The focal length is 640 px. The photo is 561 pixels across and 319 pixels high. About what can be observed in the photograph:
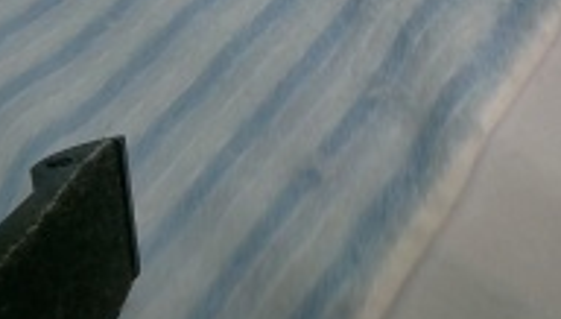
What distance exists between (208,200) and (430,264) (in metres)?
0.052

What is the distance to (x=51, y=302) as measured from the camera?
0.255ft

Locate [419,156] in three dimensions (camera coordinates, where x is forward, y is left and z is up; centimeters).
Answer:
(14.8, -3.3, 0.1)

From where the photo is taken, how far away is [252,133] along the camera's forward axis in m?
0.155

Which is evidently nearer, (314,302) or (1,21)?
(314,302)

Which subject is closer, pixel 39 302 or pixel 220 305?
pixel 39 302

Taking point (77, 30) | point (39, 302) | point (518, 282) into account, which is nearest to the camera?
point (39, 302)

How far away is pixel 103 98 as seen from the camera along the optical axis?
0.539 feet

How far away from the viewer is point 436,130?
5.94 inches

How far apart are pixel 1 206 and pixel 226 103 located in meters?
0.057

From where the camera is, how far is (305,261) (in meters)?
0.138

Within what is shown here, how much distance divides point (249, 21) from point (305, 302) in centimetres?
7.9

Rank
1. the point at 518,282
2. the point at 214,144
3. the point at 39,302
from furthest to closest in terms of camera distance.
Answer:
the point at 214,144 → the point at 518,282 → the point at 39,302

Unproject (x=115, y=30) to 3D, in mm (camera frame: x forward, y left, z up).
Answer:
(175, 45, 35)

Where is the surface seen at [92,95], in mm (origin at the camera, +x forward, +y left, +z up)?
(165, 48, 16)

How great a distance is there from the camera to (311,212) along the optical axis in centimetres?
14.4

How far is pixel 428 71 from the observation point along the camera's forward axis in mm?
160

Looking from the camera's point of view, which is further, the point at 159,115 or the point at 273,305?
the point at 159,115

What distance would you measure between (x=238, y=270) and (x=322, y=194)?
0.026 metres

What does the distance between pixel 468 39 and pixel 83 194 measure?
0.114 m

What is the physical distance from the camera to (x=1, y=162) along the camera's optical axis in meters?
0.157

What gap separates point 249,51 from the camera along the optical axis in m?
0.168

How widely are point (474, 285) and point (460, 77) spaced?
5.4cm
